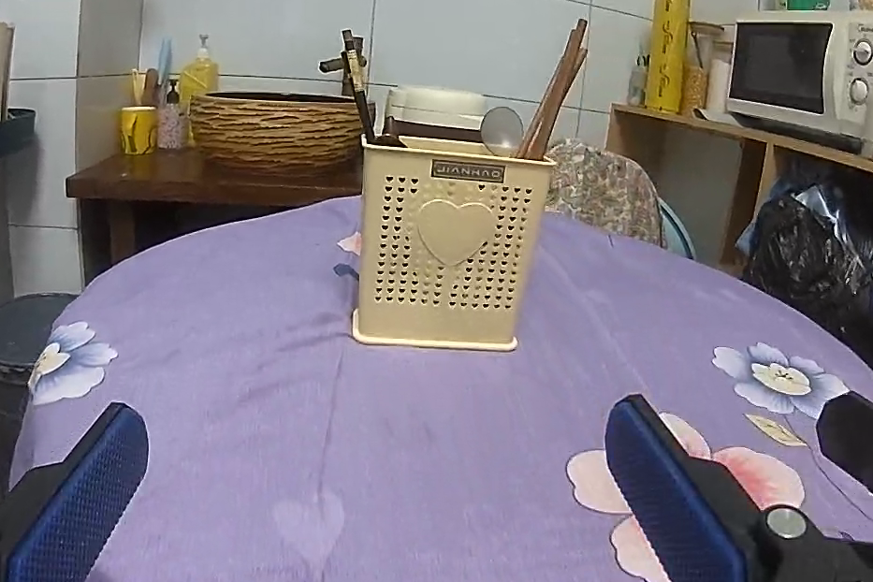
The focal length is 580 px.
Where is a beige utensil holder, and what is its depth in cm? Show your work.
Location: (449, 226)
Endpoints: (362, 238), (534, 249)
Size in pixels = sqrt((534 - 362)^2 + (249 - 238)^2) = 172 px
Real size: about 12.9 cm
Distance from the camera = focal length * real size / size in pixels = 580 * 12.9 / 172 = 43.5 cm
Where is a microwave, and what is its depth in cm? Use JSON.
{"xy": [807, 70], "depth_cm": 85.1}
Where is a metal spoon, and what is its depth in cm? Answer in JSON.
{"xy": [501, 129], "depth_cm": 44.6}
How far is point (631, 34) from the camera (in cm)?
143.0
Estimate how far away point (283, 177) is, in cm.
103.9
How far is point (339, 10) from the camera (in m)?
1.344
